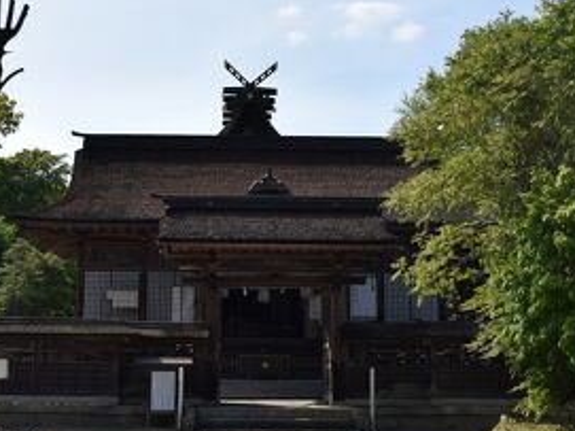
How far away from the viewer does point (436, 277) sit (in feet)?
55.9

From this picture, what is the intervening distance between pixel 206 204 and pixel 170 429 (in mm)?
4825

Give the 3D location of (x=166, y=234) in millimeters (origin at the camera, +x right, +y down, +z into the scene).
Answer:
(-2438, 376, 19668)

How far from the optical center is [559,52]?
46.7ft

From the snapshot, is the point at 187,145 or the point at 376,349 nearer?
the point at 376,349

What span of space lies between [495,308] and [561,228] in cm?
212

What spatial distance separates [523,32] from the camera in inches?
575

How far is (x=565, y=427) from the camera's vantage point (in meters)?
15.0

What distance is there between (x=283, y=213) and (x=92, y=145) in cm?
1032

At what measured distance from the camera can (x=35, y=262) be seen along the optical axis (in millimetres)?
43262

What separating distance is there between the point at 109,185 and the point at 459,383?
1154 cm

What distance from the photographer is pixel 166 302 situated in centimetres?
2496

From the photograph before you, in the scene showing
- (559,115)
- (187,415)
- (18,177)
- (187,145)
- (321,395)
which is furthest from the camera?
(18,177)

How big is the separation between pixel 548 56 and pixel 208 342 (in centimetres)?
961

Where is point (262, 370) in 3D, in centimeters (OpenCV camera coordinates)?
(-64, 382, 2451)

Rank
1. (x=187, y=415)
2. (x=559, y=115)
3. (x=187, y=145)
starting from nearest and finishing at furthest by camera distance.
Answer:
(x=559, y=115) < (x=187, y=415) < (x=187, y=145)

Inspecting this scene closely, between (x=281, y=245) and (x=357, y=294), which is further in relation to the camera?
(x=357, y=294)

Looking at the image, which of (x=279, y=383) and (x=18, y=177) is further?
(x=18, y=177)

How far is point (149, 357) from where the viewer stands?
67.9ft

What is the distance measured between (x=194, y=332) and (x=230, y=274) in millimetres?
1418

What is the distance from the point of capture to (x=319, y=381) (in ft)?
79.6

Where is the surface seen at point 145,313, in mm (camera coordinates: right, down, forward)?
(-3595, 2449, 24794)

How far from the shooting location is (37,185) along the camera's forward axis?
201 feet
